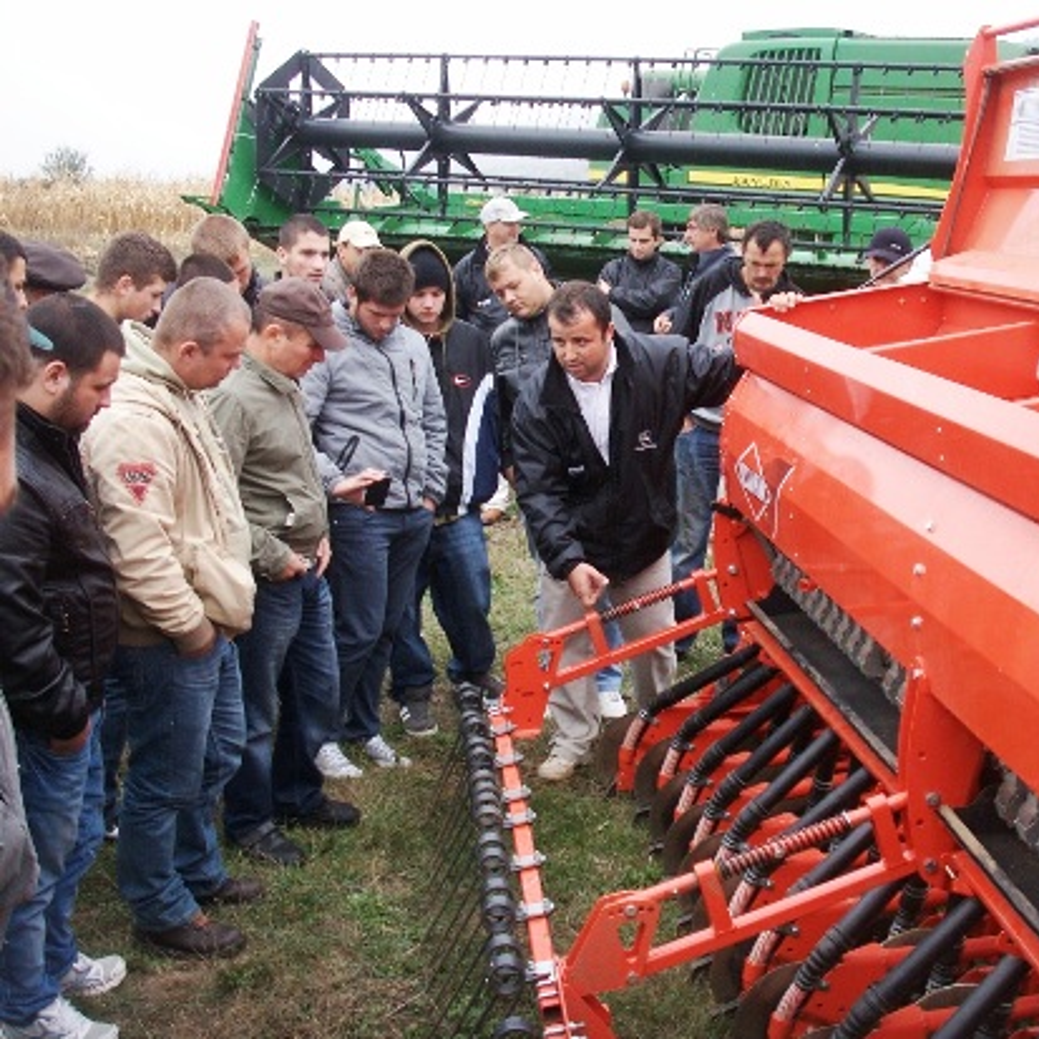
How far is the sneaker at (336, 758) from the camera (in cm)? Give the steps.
Edge pixels: (316, 769), (361, 769)
Actual span across the view ≈ 15.2 cm
Span in the image = 361 - 316 = 45 px
Focal length ≈ 1480 px
Distance from the camera = focal length · actual span / span in the image = 1480 · 15.2 / 45 = 499.9 cm
